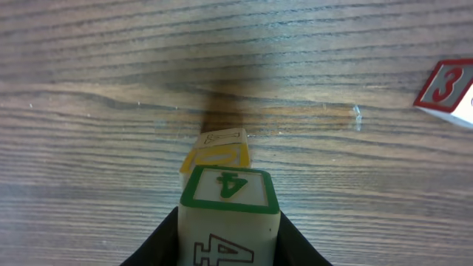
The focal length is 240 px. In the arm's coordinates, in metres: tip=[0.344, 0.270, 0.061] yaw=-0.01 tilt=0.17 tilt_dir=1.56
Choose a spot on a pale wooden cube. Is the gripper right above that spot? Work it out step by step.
Pale wooden cube: pixel (230, 195)
Where the gripper would land: (233, 219)
Gap right in the image ≈ -0.001 m
Gap up in the image ≈ 0.017 m
Image right, in the arm's axes = (cos(yaw), sin(yaw)) = (cos(-0.01), sin(-0.01)) = (1.000, -0.010)
Image up, in the arm's axes = (-sin(yaw), cos(yaw)) = (0.010, 1.000)
Move = gap right · image right + gap up · image up = -0.001 · (1.000, -0.010) + 0.017 · (0.010, 1.000) = (-0.001, 0.017) m
New position = tip + move = (0.344, 0.270) + (-0.001, 0.017) = (0.343, 0.287) m
Length of the move = √((-0.001)² + 0.017²) = 0.017 m
Lined up (within 0.02 m)? 0.017 < 0.02, so yes
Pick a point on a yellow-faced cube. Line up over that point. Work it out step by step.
Yellow-faced cube: pixel (218, 154)
Where the gripper would land: (233, 219)
Gap right in the image ≈ -0.008 m
Gap up in the image ≈ 0.018 m
Image right, in the arm's axes = (cos(yaw), sin(yaw)) = (cos(-0.01), sin(-0.01)) = (1.000, -0.010)
Image up, in the arm's axes = (-sin(yaw), cos(yaw)) = (0.010, 1.000)
Move = gap right · image right + gap up · image up = -0.008 · (1.000, -0.010) + 0.018 · (0.010, 1.000) = (-0.008, 0.018) m
New position = tip + move = (0.344, 0.270) + (-0.008, 0.018) = (0.336, 0.288) m
Length of the move = √((-0.008)² + 0.018²) = 0.01970 m
Lined up before the move (within 0.02 m)? 0.01970 < 0.02, so yes
